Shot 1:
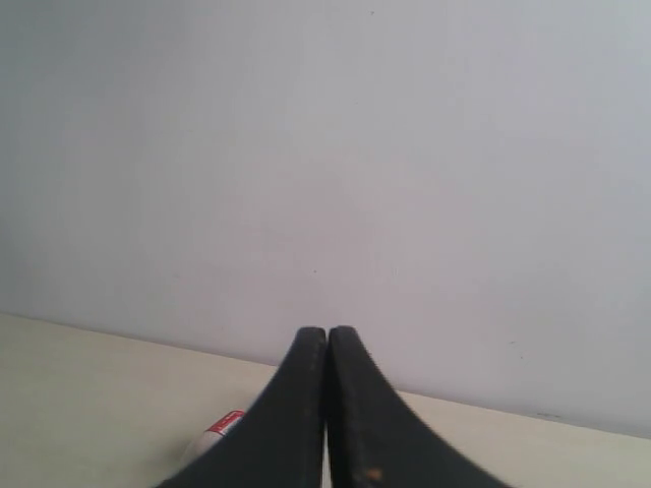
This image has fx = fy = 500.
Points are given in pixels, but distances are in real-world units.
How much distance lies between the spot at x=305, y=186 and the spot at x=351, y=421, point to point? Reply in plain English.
The Euclidean distance from the spot at x=305, y=186 to the spot at x=351, y=421 measures 656 mm.
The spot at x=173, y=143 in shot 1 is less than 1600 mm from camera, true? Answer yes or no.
yes
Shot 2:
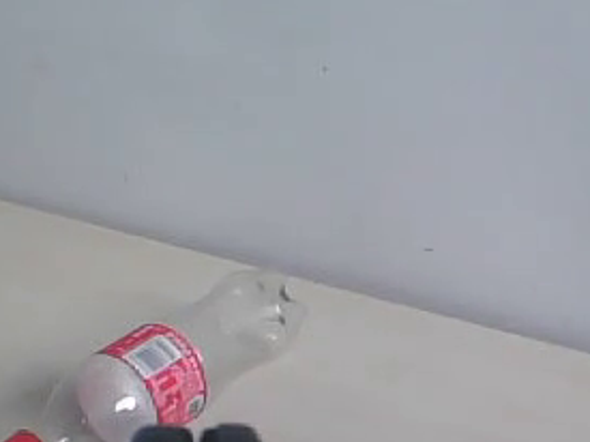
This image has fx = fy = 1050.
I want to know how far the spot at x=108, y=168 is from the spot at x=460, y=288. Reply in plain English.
A string stretched from the spot at x=108, y=168 to the spot at x=460, y=288 would measure 294 mm.
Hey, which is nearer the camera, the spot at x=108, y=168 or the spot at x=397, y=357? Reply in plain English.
For the spot at x=108, y=168 versus the spot at x=397, y=357, closer to the camera is the spot at x=397, y=357.
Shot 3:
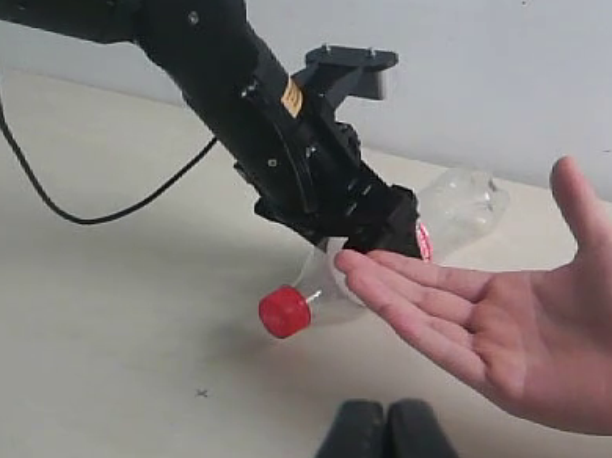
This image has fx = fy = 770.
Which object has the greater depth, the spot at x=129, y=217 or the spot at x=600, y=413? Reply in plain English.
From the camera's viewpoint, the farther of the spot at x=129, y=217 and the spot at x=600, y=413 is the spot at x=129, y=217.
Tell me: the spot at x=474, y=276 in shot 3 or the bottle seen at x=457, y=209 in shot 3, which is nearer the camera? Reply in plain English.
Looking at the spot at x=474, y=276 in shot 3 and the bottle seen at x=457, y=209 in shot 3, what sits nearer the lens is the spot at x=474, y=276 in shot 3.
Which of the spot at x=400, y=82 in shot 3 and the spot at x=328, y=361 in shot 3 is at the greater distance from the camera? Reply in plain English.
Out of the spot at x=400, y=82 in shot 3 and the spot at x=328, y=361 in shot 3, the one further from the camera is the spot at x=400, y=82 in shot 3.
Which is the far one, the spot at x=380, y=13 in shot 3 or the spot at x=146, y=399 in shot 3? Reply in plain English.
For the spot at x=380, y=13 in shot 3 versus the spot at x=146, y=399 in shot 3, the deeper object is the spot at x=380, y=13 in shot 3.
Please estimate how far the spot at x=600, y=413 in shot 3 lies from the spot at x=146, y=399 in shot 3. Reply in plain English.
The estimated distance from the spot at x=146, y=399 in shot 3 to the spot at x=600, y=413 in shot 3 is 276 mm.
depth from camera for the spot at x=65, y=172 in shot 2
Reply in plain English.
The z-distance from the camera to the spot at x=65, y=172 in shot 2 is 870 mm.
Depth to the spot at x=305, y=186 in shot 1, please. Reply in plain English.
The scene depth at the spot at x=305, y=186 in shot 1 is 728 mm.
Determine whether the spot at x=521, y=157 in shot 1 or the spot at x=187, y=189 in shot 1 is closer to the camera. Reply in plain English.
The spot at x=521, y=157 in shot 1 and the spot at x=187, y=189 in shot 1 differ in depth, and the closer of them is the spot at x=521, y=157 in shot 1.
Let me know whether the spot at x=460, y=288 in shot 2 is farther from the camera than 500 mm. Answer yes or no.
yes
